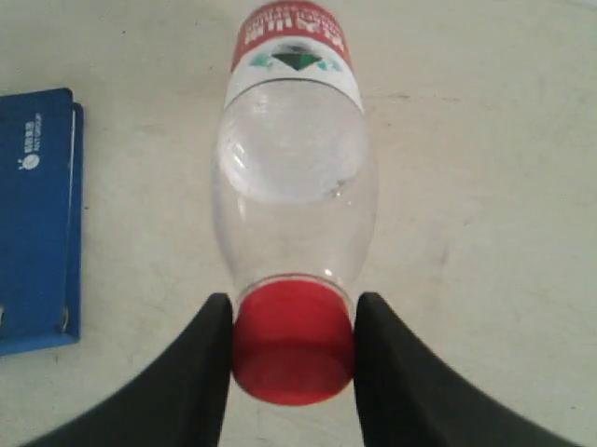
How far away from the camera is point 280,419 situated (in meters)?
0.232

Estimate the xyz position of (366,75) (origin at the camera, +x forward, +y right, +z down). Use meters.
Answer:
(0.309, 0.046, -0.086)

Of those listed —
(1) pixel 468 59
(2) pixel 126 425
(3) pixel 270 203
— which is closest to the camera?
(2) pixel 126 425

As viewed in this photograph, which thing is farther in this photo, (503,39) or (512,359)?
(503,39)

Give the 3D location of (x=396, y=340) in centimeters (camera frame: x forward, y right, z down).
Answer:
(9.1, 2.0, 2.7)

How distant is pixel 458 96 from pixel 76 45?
10.35 inches

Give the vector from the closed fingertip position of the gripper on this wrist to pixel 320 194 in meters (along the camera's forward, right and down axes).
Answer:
(0.004, 0.007, -0.035)

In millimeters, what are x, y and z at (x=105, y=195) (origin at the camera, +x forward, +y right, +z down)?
(279, -115, -6)

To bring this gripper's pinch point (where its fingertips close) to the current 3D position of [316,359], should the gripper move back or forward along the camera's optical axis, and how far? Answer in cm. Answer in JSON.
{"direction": "back", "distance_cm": 2.1}

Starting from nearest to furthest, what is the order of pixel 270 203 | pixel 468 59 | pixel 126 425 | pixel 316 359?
pixel 126 425 < pixel 316 359 < pixel 270 203 < pixel 468 59

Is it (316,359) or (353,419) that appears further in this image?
(353,419)

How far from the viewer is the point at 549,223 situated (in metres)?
0.268

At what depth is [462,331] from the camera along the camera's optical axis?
246mm

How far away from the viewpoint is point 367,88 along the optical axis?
305mm

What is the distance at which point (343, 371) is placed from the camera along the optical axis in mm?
101

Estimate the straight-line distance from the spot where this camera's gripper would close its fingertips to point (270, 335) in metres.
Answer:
0.022

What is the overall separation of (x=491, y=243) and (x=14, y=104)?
293 millimetres

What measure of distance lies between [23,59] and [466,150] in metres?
0.303

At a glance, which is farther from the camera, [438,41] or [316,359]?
[438,41]

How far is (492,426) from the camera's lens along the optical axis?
0.064 m

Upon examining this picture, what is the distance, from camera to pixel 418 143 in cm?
28.9

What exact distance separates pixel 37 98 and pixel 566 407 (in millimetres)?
339

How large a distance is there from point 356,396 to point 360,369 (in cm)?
1.1

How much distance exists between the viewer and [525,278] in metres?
0.256

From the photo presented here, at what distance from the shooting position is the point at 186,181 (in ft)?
0.925

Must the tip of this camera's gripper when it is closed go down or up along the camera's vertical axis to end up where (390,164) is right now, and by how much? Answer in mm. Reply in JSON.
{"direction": "up", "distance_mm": 57}

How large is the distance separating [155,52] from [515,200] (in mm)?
253
